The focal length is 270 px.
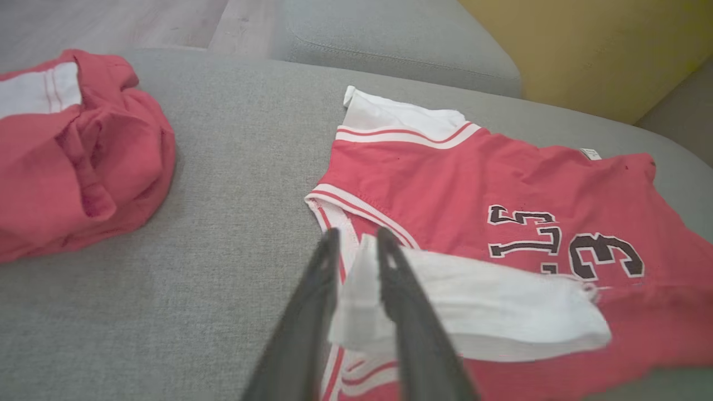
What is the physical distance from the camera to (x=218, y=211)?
0.636ft

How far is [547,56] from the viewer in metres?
0.607

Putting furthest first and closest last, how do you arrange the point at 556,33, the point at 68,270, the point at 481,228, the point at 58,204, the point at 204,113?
1. the point at 556,33
2. the point at 204,113
3. the point at 481,228
4. the point at 68,270
5. the point at 58,204

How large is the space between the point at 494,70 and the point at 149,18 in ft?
4.423

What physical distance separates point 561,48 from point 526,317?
71.4 cm

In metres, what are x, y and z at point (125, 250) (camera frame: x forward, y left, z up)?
(0.167, 0.147, -0.024)

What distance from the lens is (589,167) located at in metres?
0.279

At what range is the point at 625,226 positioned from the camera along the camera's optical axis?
26.1 cm

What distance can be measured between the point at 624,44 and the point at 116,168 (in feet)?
2.643

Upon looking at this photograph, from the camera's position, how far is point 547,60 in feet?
2.002

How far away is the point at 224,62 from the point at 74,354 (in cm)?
31.7

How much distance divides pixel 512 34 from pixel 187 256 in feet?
2.931

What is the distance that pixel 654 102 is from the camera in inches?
24.41

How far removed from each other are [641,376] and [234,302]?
27.8 cm

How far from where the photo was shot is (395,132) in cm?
24.7

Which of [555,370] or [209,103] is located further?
[209,103]

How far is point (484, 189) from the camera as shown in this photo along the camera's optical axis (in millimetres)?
250

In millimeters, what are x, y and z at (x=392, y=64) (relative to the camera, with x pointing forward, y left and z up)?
(526, -69, 289)

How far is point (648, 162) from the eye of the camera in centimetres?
32.3

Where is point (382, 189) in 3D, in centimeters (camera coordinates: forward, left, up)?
(22.3, -2.1, 1.9)

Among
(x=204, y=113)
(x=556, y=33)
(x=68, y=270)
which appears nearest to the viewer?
(x=68, y=270)

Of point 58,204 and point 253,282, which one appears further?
point 253,282

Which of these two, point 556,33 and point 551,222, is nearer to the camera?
point 551,222
